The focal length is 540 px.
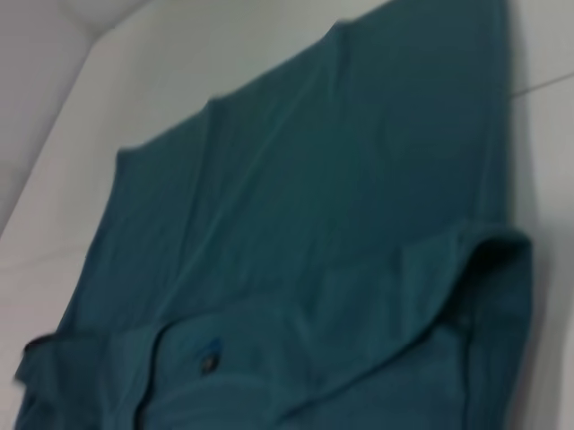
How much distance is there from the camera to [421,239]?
1.207ft

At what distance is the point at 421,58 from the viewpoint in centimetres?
46.3

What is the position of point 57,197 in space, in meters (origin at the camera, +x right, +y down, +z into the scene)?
(-0.371, -0.032, 0.868)

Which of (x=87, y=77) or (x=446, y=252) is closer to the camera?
(x=446, y=252)

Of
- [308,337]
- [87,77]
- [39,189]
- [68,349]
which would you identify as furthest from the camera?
[87,77]

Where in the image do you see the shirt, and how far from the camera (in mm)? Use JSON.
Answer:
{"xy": [315, 179], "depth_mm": 474}

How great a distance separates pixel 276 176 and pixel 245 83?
7.41 inches

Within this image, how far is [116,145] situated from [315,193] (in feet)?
1.51

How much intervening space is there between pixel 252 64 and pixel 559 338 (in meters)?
0.49

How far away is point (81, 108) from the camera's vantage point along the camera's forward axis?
1.02 meters

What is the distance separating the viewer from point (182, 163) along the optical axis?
2.137 ft

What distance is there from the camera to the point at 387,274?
37.2 centimetres

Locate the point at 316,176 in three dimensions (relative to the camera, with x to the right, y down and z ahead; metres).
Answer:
(0.021, -0.036, 0.475)

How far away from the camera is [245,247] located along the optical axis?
0.49 metres

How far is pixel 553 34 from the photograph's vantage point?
1.263 ft

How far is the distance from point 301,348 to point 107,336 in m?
0.26

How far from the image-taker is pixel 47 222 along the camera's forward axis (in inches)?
33.07

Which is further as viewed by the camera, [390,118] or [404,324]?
[390,118]
